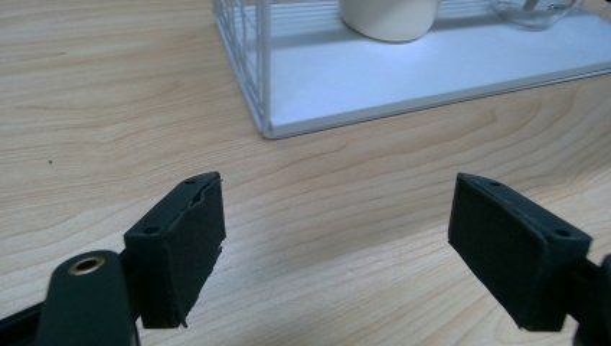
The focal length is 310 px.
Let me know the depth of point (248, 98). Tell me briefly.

From the viewpoint of this photo, point (248, 98) is 22.0 cm away.

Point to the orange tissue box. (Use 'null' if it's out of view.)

null

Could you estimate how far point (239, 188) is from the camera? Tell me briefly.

Seen from the camera, point (239, 188) lies at a depth of 18.1 cm.

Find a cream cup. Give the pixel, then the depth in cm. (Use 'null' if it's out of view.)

(389, 18), 24.4 cm

